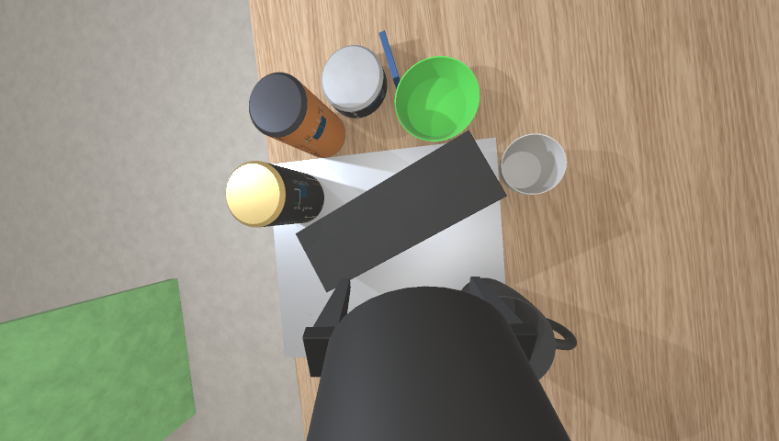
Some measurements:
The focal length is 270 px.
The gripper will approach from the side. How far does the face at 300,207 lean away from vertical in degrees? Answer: 0
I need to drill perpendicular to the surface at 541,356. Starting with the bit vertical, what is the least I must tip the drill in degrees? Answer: 88
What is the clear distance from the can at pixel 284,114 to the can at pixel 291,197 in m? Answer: 0.028
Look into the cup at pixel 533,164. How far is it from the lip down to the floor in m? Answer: 0.045
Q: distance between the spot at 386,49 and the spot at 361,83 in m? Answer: 0.051
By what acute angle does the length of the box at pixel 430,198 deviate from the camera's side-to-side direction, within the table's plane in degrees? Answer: 29
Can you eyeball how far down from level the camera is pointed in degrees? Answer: 79
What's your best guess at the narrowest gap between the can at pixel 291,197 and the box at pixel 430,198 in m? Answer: 0.021
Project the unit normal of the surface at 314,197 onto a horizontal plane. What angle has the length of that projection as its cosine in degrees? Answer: 0
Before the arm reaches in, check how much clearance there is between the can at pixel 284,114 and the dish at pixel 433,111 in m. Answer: 0.078
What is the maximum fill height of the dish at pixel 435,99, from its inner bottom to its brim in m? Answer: 0.027
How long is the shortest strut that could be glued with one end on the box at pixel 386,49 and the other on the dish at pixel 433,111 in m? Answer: 0.006
